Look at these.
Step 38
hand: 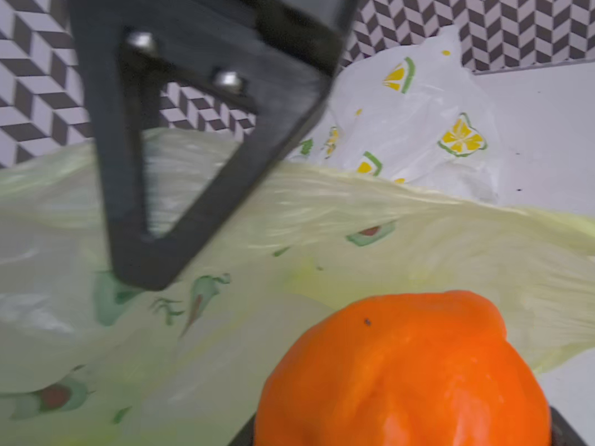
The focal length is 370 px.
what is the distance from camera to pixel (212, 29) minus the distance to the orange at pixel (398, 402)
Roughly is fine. ~0.03 meters.
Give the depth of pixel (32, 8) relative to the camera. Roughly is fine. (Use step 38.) ~0.45 meters.
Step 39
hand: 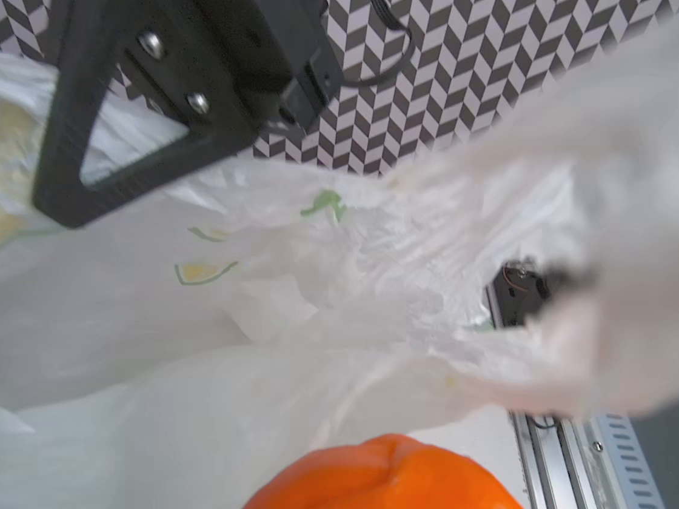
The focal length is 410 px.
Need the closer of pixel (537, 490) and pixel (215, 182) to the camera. Pixel (215, 182).
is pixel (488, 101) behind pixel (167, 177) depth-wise Yep.
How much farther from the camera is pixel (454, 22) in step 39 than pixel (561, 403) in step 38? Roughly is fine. 0.28 meters.
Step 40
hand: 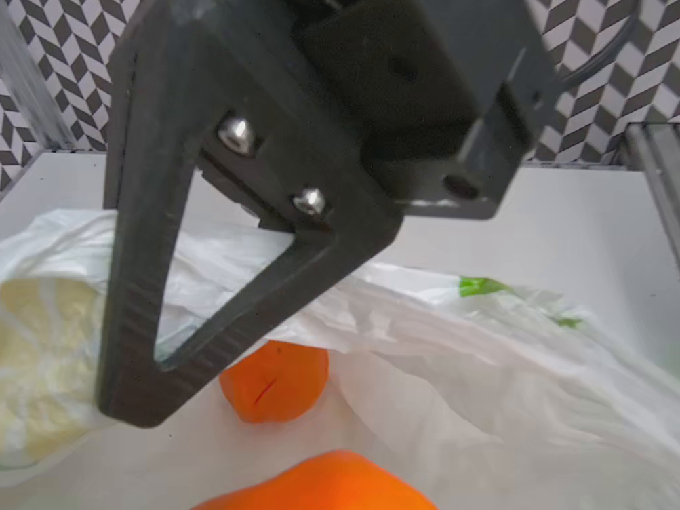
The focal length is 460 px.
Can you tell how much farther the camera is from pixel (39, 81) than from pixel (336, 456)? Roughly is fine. ~0.47 meters.
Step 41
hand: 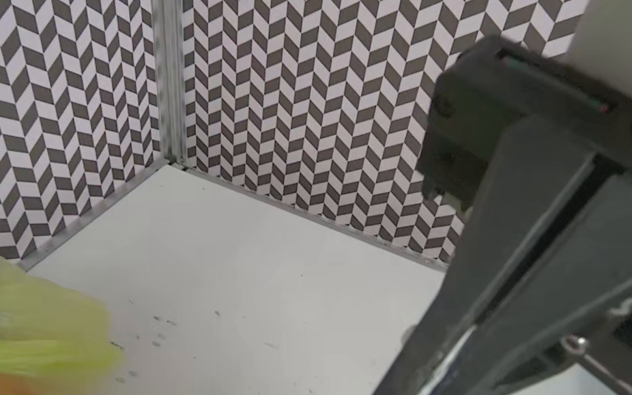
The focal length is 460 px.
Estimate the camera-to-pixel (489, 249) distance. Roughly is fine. ~0.11 meters.
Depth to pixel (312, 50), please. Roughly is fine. ~0.61 meters.
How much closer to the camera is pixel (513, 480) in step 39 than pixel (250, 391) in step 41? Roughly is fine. 0.15 meters.
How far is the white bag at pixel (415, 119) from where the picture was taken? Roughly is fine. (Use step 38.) ~0.42 meters.
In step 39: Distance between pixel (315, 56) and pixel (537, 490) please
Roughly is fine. ~0.34 meters.
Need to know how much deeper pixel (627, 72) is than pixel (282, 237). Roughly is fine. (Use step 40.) ~0.39 meters.
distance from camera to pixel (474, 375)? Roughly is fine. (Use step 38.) ~0.07 meters.
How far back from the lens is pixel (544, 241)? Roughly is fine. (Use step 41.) ~0.11 meters.
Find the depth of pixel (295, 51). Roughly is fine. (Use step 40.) ~0.09 meters.
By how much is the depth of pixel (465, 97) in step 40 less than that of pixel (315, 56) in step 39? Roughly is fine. 0.07 meters.
